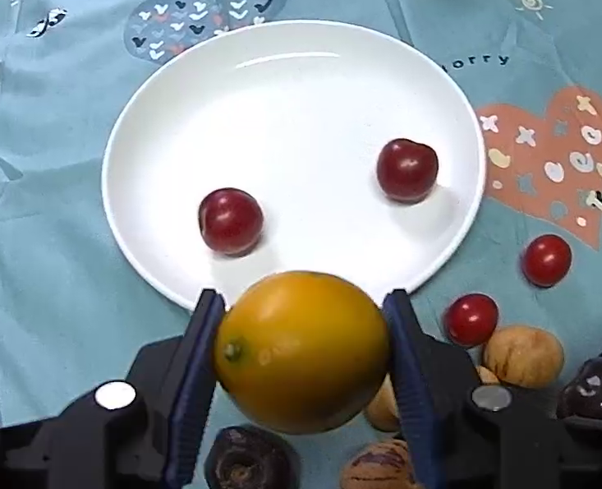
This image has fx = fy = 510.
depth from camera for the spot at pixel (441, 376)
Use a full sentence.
The range from the camera to the spot at pixel (441, 376) is 3.5 in.
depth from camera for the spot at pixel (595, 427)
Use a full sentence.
The range from the camera to the spot at pixel (595, 427) is 2.9 in.
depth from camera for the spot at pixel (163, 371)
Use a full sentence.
The range from the camera to the spot at pixel (163, 371) is 3.6 in.
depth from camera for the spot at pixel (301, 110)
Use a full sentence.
The range from the camera to the spot at pixel (301, 110) is 14.6 in.
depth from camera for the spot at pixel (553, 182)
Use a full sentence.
The range from the camera to the spot at pixel (553, 182) is 13.0 in.
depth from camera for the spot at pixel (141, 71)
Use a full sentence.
The range from the camera to the spot at pixel (141, 71) is 16.3 in.
